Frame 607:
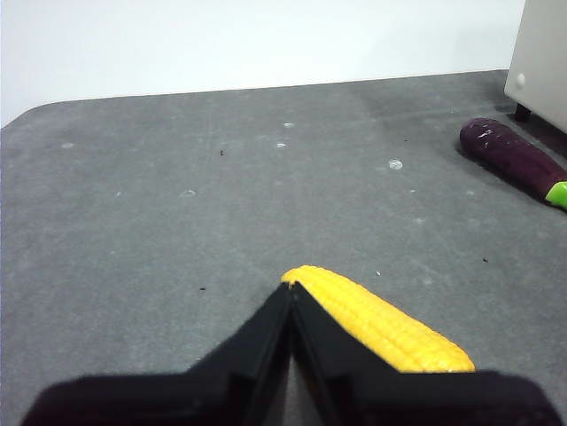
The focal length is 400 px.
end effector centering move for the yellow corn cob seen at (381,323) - right: 4.7 centimeters and down: 5.9 centimeters
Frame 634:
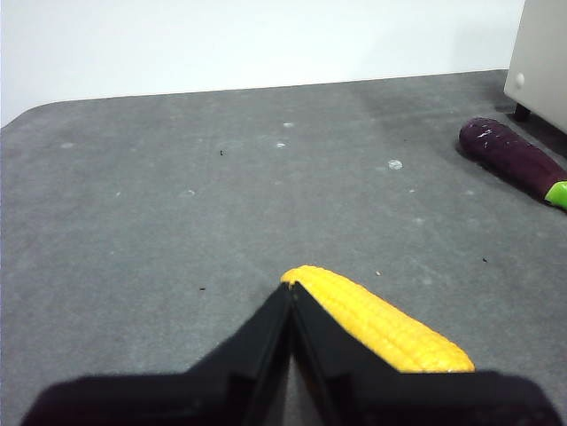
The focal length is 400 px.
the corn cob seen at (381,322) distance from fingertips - 10.6 centimeters
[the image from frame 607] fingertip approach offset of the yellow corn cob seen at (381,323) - 7.4 centimeters
